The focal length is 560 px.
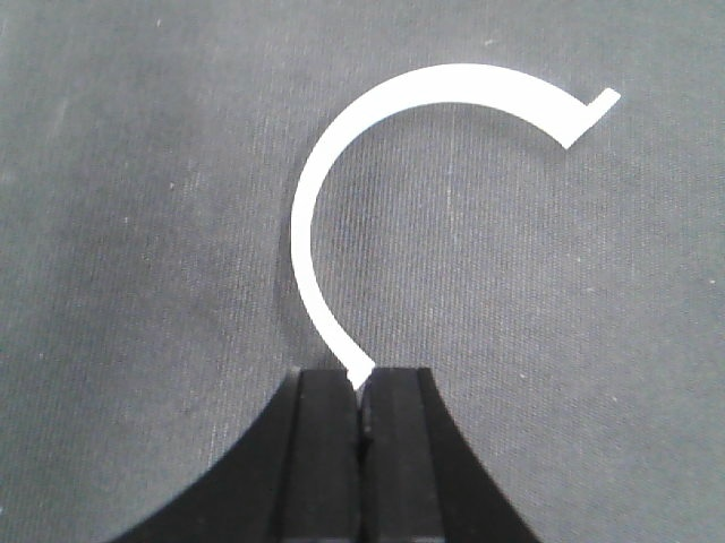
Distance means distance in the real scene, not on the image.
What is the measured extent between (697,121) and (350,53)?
18.8 cm

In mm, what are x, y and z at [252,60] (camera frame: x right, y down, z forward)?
(-49, -93, 282)

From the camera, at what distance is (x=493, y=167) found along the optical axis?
28.5 centimetres

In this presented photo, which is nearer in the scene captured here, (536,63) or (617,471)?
(617,471)

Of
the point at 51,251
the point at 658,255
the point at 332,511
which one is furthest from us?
the point at 658,255

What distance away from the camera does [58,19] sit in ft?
0.909

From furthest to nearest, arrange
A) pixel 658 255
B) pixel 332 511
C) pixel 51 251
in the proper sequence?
pixel 658 255 > pixel 51 251 > pixel 332 511

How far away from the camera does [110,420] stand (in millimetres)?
248

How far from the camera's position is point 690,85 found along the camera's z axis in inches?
12.01

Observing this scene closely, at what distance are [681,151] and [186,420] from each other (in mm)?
282

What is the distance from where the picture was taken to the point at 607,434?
267 mm

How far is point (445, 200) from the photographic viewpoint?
28.0 centimetres

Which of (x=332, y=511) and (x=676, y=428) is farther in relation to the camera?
(x=676, y=428)

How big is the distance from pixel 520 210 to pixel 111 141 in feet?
0.663

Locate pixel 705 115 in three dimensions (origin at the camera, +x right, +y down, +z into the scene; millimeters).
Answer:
(190, -70, 303)

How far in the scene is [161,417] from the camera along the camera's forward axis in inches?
9.84

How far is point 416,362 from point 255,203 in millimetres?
108

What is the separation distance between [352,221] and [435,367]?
3.16 inches

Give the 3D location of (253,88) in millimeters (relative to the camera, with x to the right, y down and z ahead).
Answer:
(-48, -78, 280)

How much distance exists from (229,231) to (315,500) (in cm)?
20.4

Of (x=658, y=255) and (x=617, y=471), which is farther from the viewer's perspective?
(x=658, y=255)

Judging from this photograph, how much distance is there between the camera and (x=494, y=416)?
26.4cm

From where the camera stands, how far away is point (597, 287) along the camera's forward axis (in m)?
0.279
